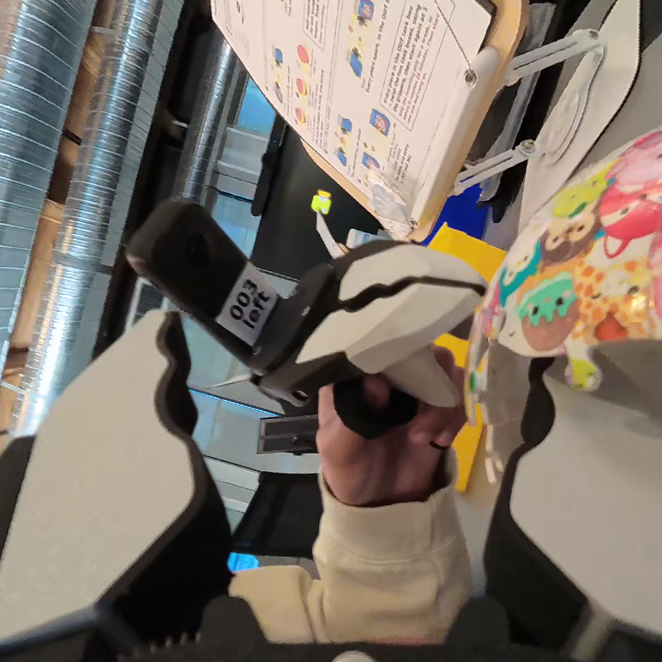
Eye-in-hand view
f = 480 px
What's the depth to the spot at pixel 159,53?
354.5 cm.

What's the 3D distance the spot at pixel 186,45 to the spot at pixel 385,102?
537.0 cm.

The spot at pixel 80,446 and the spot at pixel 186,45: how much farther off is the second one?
490.6 cm.

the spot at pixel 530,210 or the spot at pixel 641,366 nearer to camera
The spot at pixel 641,366.

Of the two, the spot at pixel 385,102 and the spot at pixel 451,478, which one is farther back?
The spot at pixel 385,102.

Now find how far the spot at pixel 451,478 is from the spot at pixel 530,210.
39.5 cm.

